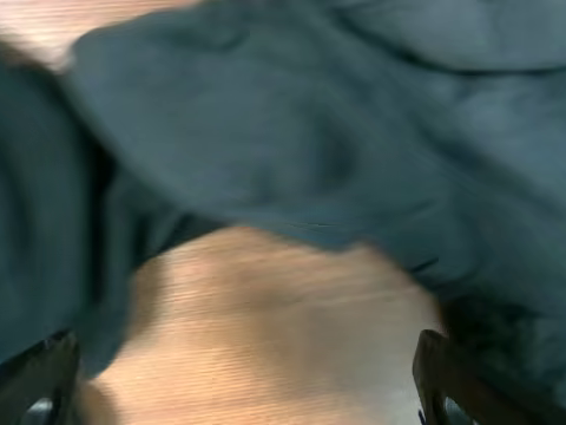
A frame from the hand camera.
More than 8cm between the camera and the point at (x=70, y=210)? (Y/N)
Y

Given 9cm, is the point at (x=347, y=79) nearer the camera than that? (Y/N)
N

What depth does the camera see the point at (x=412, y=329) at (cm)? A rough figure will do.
Its depth is about 22cm.

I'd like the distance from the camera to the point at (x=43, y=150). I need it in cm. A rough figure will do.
Estimated at 14cm.

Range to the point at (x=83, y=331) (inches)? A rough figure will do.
Maybe 6in.

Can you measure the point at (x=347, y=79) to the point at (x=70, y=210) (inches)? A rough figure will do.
It's about 6in.

